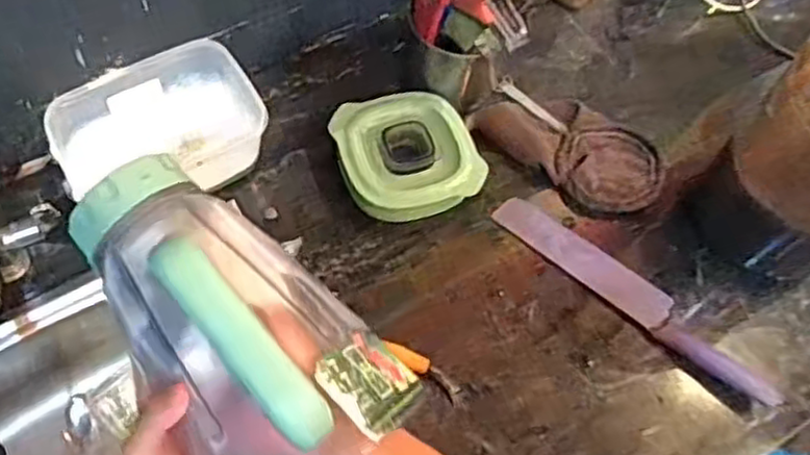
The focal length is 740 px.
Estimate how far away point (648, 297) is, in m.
0.71
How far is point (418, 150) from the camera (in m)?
0.75
